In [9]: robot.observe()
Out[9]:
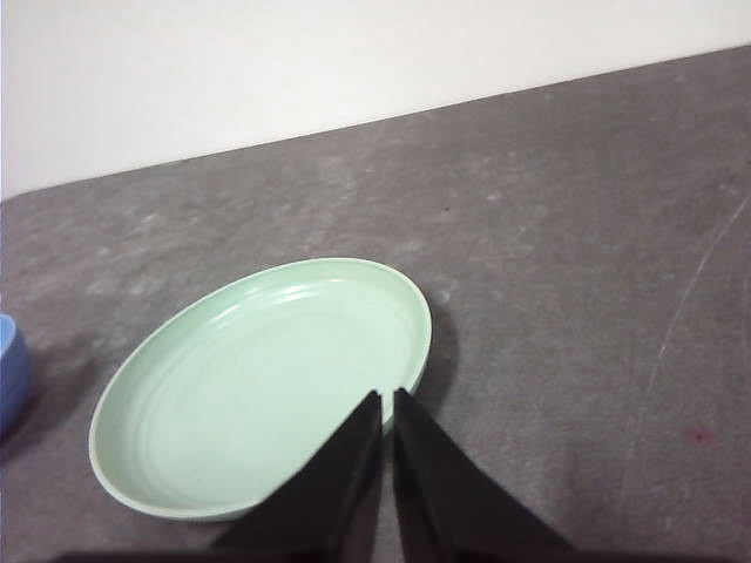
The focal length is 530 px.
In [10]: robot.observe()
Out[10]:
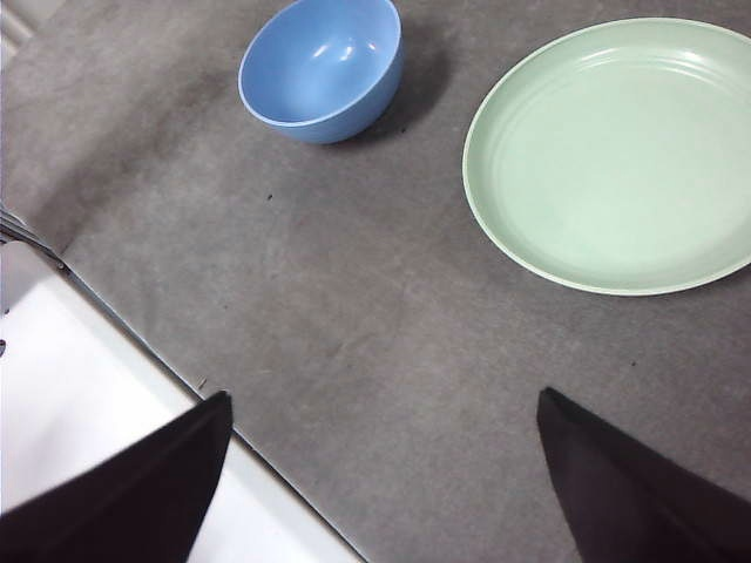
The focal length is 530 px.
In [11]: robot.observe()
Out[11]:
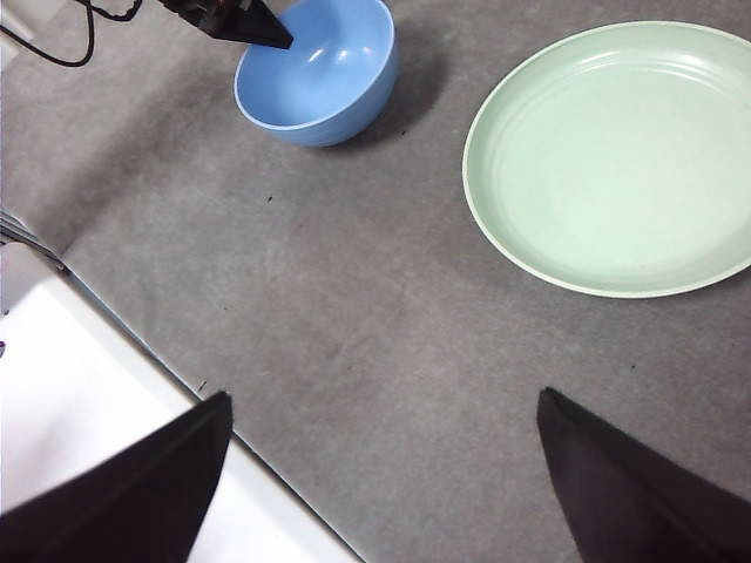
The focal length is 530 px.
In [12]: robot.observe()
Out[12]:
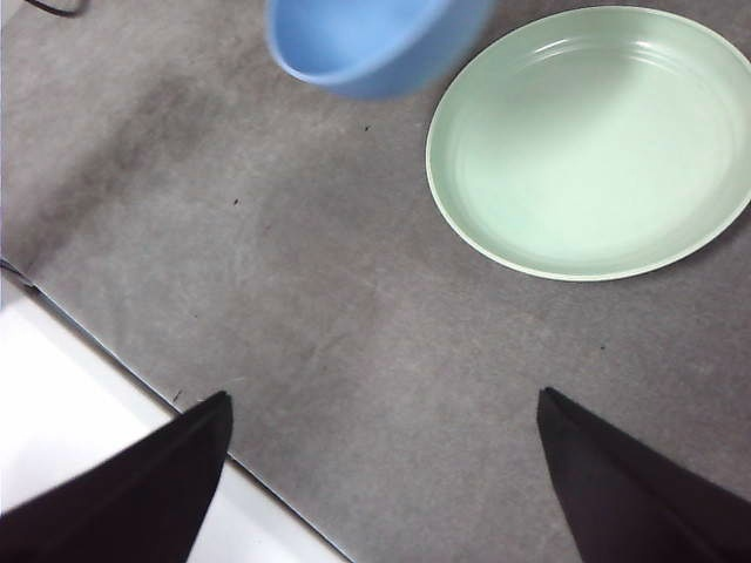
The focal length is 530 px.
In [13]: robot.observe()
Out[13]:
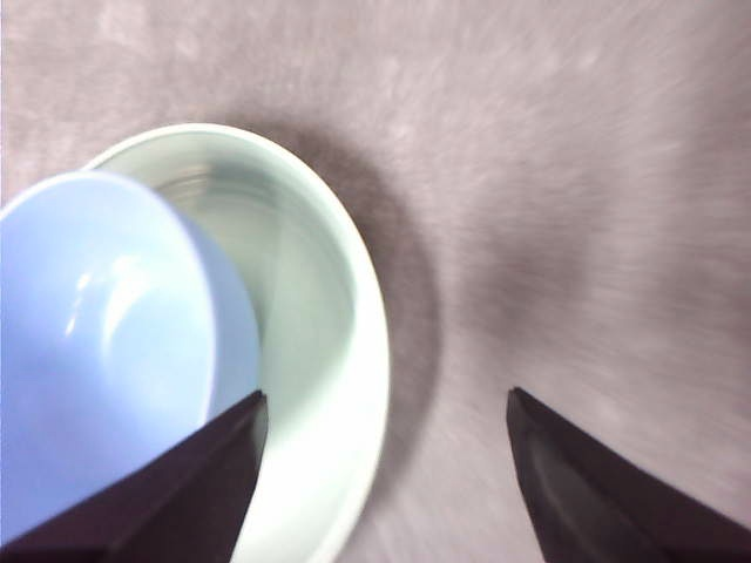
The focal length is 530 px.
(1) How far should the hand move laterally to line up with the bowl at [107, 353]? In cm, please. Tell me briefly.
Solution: Just about 12.2cm to the left.
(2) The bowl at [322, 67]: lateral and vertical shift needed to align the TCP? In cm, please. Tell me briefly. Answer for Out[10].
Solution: The offset is 5.4cm to the left and 7.8cm up.
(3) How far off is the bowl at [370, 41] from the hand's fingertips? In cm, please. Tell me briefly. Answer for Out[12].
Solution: Close to 31.6cm.
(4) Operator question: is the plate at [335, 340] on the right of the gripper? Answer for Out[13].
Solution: no
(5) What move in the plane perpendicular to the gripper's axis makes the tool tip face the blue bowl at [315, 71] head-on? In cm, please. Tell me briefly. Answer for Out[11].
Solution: It needs 6.1cm to the left and 7.5cm up.
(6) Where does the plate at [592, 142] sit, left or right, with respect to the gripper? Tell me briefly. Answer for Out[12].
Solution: Confirmed: right.
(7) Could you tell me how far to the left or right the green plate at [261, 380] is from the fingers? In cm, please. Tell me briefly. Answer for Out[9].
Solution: 7.8cm to the left, approximately.
